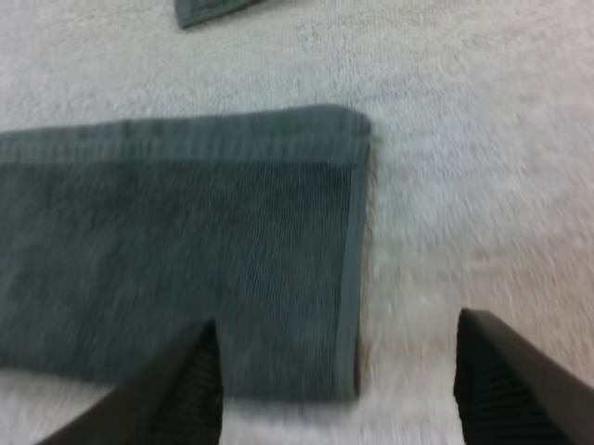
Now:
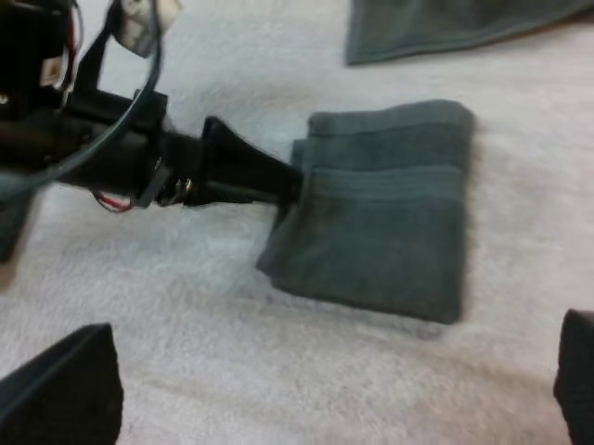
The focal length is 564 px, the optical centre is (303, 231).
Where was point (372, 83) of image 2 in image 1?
[223, 50]
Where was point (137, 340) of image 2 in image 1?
out of view
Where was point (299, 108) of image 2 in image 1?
[132, 104]
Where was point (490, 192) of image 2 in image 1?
[408, 189]
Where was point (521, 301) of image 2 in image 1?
hidden
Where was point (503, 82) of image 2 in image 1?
[401, 15]
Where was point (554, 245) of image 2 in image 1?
[509, 256]
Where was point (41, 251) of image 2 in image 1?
out of view
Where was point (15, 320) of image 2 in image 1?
out of view
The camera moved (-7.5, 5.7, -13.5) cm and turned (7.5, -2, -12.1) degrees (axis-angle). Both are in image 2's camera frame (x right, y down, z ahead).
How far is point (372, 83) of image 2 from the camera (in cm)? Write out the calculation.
In image 1: (223, 50)
Lens distortion: small
With the camera's turn undone = (223, 50) rotated by (-7.5, 2, 12.1) degrees = (276, 118)
Shift in x = 276 − 372 = -96 px
Pixels from centre = 276 − 303 = -27 px
Depth = (focal length × move right − pixels from centre × move ahead) ÷ shift = (564 × (-7.5) − (-27) × (-13.5)) ÷ (-96) = (-4230 − 364.5) ÷ (-96) = -4594.5 ÷ (-96) = 47.9 cm
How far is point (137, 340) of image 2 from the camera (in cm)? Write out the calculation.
In image 1: out of view, so can't triangulate
Depth ≈ 46.0 cm
